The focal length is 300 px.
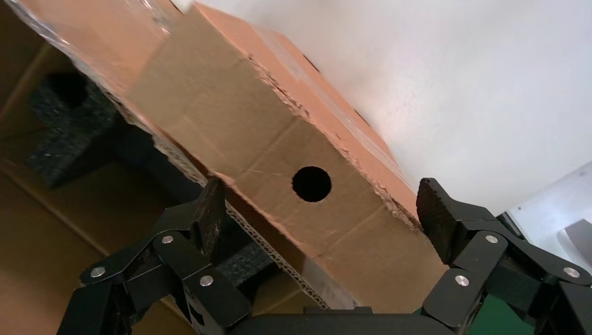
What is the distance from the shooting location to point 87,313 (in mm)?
78

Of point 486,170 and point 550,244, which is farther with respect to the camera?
point 550,244

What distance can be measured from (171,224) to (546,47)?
454mm

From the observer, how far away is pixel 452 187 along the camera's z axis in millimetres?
438

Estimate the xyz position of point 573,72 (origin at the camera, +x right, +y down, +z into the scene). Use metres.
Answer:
(0.335, -0.119, 0.365)

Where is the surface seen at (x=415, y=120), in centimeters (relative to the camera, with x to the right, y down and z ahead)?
(16.0, -6.9, 40.8)

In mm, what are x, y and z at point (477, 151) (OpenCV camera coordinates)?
(248, -28, 414)

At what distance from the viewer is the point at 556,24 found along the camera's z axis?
34.8 cm

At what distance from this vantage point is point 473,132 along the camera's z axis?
406 millimetres

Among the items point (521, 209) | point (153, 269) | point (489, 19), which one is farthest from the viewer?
point (521, 209)

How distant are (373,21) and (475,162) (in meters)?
0.237

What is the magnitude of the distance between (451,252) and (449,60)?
1.075 feet

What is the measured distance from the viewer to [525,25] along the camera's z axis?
0.351m

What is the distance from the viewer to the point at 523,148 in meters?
0.407

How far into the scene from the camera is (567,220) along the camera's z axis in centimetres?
86.3

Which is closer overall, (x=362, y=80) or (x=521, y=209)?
(x=362, y=80)

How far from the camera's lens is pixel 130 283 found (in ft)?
0.306

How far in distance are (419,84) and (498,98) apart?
103 millimetres

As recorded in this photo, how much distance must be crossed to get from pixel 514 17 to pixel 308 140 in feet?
1.172

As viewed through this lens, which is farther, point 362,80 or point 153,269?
point 362,80

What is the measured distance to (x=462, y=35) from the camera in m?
0.362

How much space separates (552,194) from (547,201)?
0.023m

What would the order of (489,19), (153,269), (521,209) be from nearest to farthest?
(153,269)
(489,19)
(521,209)
